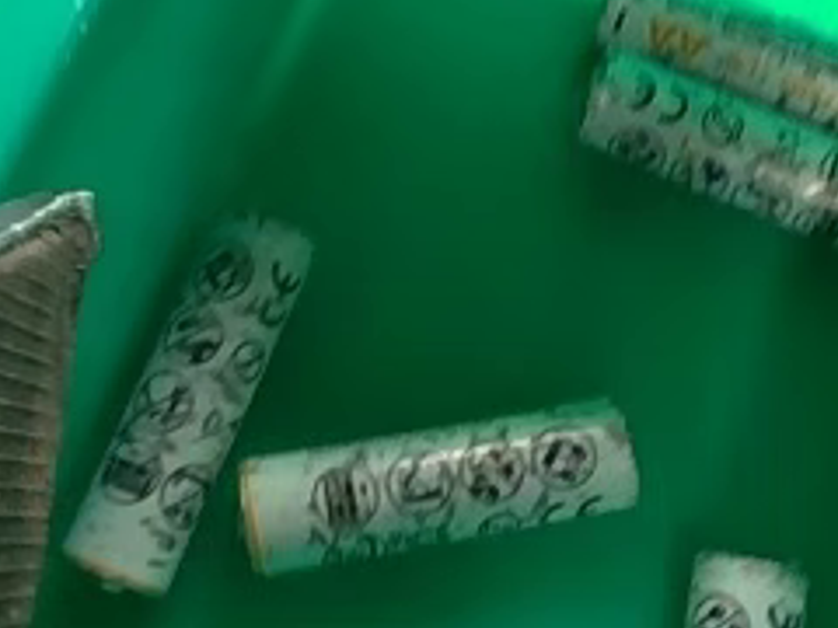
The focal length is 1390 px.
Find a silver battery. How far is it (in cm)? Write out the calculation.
Position in the image: (399, 493)
Opposite edges: (247, 519), (633, 456)
Span in pixels = √((633 - 247)² + (519 - 456)²) = 391 px
Physical span ≈ 5.0 cm
Distance from the camera = focal length · physical span / span in pixels = 1390 · 5.0 / 391 = 17.8 cm
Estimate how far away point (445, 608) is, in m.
0.18
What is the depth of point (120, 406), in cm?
18.1
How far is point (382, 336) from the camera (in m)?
0.19
